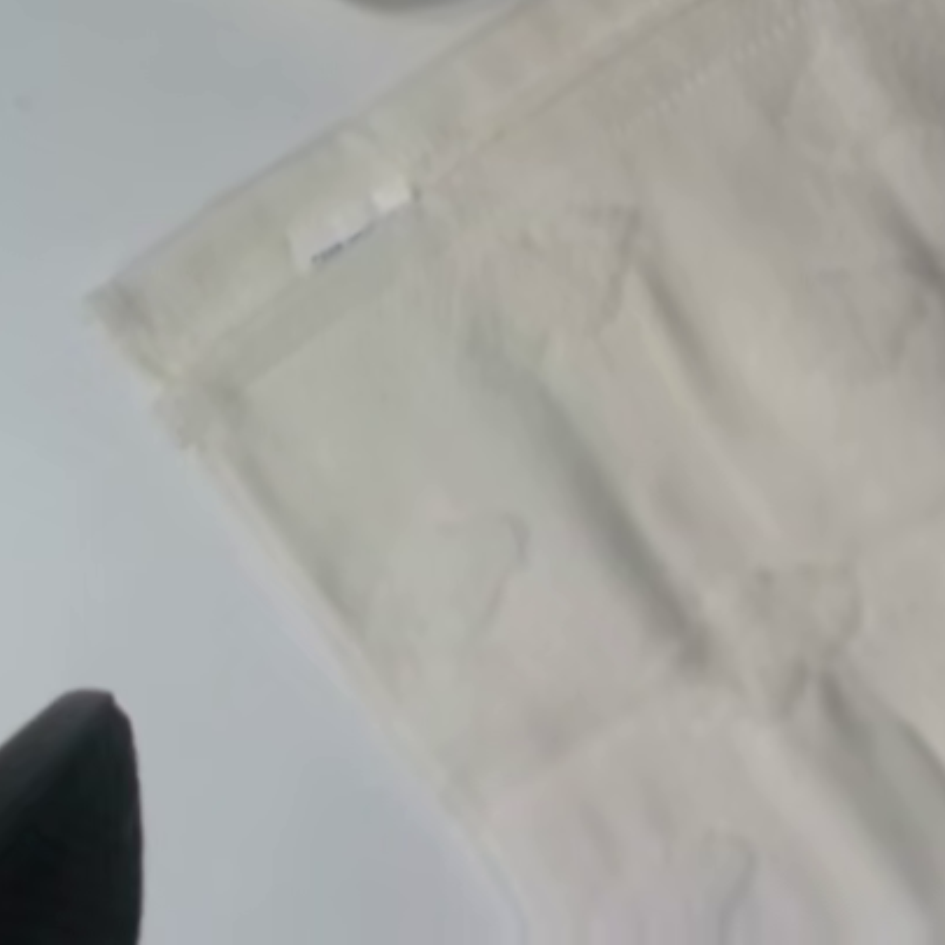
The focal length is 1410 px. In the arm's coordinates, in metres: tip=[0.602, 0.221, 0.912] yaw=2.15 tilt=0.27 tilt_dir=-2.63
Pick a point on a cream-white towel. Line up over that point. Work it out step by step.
Cream-white towel: at (729, 380)
Spot straight below the gripper: (511, 425)
Offset right in the picture ~ 0.047 m
Offset up in the picture ~ 0.009 m
Picture right, in the arm's axes = (cos(yaw), sin(yaw)) = (cos(2.15), sin(2.15)) = (-0.547, 0.837)
Picture up, in the arm's axes = (-sin(yaw), cos(yaw)) = (-0.837, -0.547)
Move = offset right * picture right + offset up * picture up = 0.047 * (-0.547, 0.837) + 0.009 * (-0.837, -0.547) = (-0.033, 0.034) m
Target = tip + move = (0.602, 0.221) + (-0.033, 0.034) = (0.569, 0.255) m
Length of the move = sqrt((-0.033)**2 + 0.034**2) = 0.047 m
Lined up to begin with (within 0.02 m)? 0.047 >= 0.02, so no
